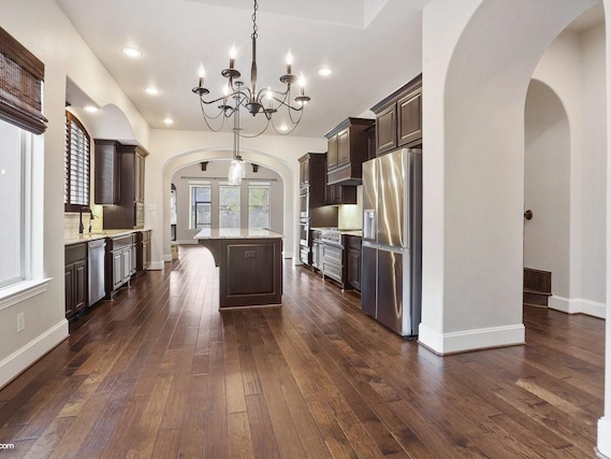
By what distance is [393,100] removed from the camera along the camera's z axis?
3770 mm

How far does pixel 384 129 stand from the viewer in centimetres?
395

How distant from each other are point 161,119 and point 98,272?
3502 mm

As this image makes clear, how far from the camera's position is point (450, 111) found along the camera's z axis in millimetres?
2808

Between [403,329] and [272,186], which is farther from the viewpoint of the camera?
[272,186]

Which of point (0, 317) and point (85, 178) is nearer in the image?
point (0, 317)

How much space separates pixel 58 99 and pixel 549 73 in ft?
16.4

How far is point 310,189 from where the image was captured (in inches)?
279

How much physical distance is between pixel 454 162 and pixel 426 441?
2.01 metres

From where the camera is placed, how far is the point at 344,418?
1913 millimetres

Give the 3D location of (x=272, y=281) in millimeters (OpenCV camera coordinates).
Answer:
(-424, 655, 4464)

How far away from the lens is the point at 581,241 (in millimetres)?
4090

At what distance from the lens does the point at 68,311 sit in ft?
11.4

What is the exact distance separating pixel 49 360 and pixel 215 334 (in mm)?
1272

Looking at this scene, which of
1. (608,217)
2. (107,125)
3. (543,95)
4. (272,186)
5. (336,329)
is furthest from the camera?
(272,186)

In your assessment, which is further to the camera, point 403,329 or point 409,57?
point 409,57

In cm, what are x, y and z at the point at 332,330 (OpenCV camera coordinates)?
(26, 99, 346)

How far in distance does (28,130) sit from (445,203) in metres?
3.23

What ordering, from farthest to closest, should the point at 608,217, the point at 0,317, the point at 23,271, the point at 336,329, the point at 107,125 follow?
1. the point at 107,125
2. the point at 336,329
3. the point at 23,271
4. the point at 0,317
5. the point at 608,217

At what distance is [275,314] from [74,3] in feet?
11.6

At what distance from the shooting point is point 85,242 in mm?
3864

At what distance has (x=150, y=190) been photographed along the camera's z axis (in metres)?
7.31

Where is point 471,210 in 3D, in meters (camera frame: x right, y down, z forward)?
(1.37, -0.16, 2.91)
